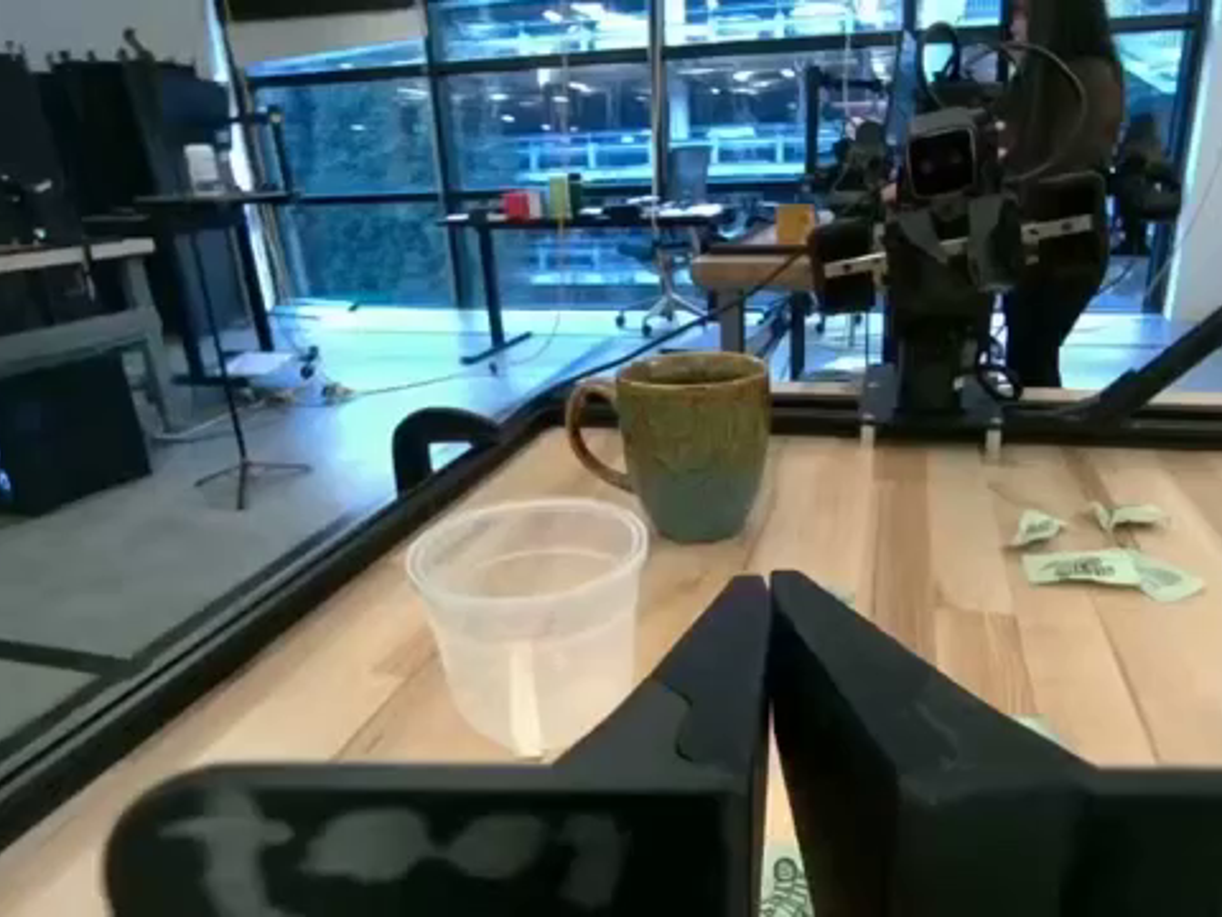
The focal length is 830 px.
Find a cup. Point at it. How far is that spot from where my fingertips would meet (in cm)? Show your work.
Where the fingertips would meet: at (774, 611), depth: about 11.0 cm
Cup: at (688, 398), depth: about 53.1 cm
Ahead = object depth - fingertip depth = 53.1 - 11.0 = 42.1 cm
Right of the fingertips: about -1.6 cm
Down from the fingertips: about -6.3 cm
Straight-line distance = sqrt(ahead^2 + right^2 + down^2) = sqrt(42.1^2 + (-1.6)^2 + (-6.3)^2) = 42.6 cm
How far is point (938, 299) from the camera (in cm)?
69.2
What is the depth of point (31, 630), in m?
2.153
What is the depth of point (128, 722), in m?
0.377
